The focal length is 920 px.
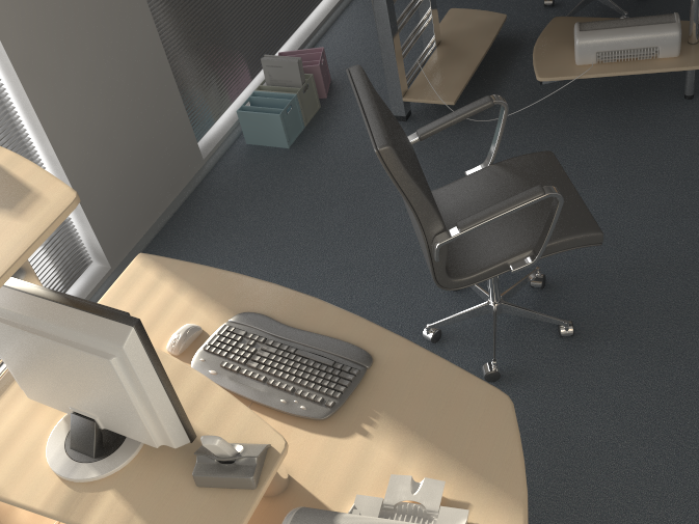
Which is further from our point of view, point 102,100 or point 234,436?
point 102,100

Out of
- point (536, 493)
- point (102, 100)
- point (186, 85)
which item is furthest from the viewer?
point (186, 85)

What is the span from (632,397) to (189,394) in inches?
61.9

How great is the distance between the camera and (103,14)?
12.3ft

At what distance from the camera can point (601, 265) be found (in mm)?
3532

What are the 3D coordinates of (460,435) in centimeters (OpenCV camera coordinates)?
(26, 41, 215)

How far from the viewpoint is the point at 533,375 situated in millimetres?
3188

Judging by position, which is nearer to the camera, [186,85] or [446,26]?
[186,85]

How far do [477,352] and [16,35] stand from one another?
2.02 metres

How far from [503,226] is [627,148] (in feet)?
4.35

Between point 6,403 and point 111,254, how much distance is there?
177 cm

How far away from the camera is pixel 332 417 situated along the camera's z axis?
2260 mm

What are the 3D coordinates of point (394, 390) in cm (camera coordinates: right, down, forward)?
(11, 32, 229)

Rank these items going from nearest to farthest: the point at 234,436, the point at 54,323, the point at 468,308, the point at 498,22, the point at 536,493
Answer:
1. the point at 54,323
2. the point at 234,436
3. the point at 536,493
4. the point at 468,308
5. the point at 498,22

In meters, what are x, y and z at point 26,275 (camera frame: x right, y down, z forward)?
(-0.84, 0.04, 2.40)

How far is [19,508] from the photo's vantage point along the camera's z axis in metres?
2.23

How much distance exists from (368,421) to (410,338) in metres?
1.22

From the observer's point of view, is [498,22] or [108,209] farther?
[498,22]

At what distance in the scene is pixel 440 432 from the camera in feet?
7.10

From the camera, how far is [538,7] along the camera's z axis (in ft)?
16.8

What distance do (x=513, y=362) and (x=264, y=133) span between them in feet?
6.28

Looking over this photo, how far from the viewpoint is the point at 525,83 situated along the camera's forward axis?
180 inches

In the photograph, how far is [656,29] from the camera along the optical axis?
392cm
